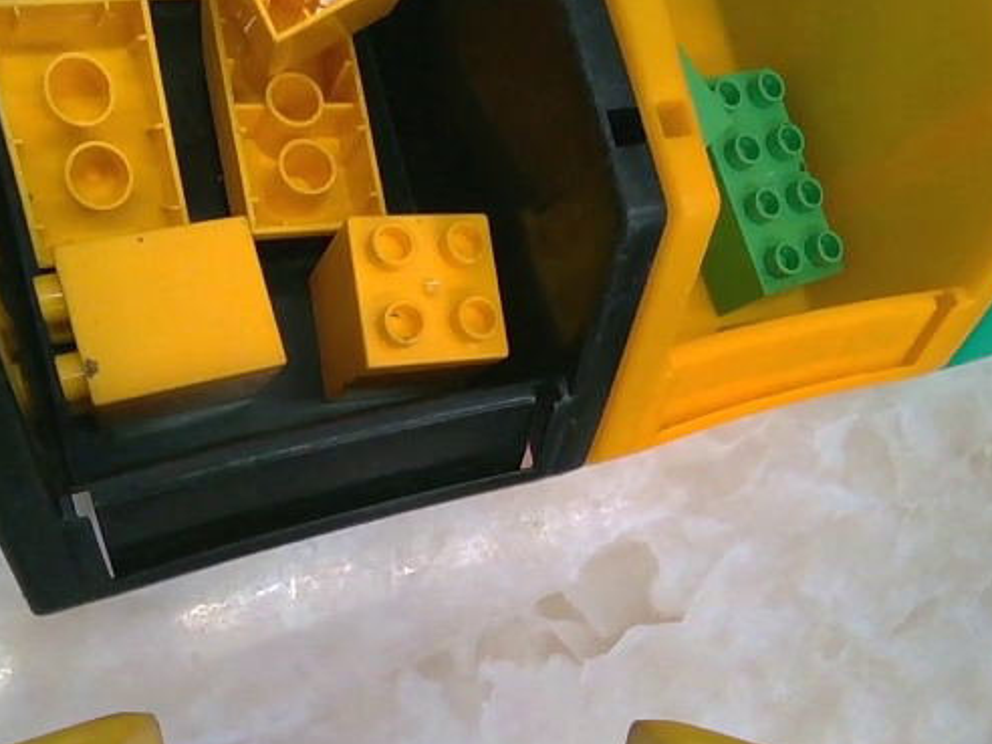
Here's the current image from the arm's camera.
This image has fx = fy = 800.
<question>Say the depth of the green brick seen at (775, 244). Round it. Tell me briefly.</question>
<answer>0.22 metres, roughly.</answer>
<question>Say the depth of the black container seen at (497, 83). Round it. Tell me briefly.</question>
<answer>0.16 metres, roughly.</answer>
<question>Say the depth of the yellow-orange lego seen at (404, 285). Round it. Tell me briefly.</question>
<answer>0.16 metres, roughly.</answer>
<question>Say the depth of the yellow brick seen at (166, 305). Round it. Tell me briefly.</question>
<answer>0.15 metres, roughly.</answer>
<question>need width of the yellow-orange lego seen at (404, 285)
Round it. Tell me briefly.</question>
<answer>The yellow-orange lego seen at (404, 285): about 0.04 metres.</answer>
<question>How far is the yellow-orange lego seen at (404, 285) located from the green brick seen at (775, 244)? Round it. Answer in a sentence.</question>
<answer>I'd say 0.12 metres.</answer>
